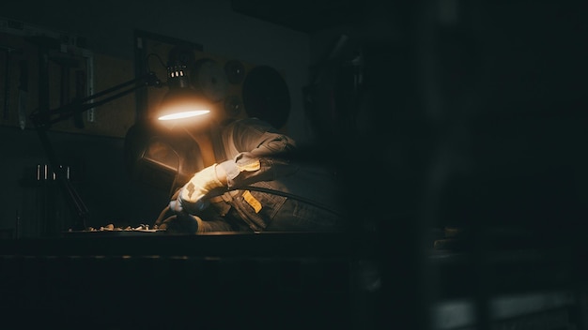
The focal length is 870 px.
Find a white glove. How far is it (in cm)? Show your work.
Location: (196, 190)
Edges: (177, 211), (216, 164)
Size in pixels = sqrt((216 - 177)^2 + (211 - 164)^2) = 61 px
Real size: about 21.0 cm
Distance = focal length * real size / size in pixels = 870 * 21.0 / 61 = 299.5 cm
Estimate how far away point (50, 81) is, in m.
3.332
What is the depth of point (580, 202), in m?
1.453
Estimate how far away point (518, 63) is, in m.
1.422
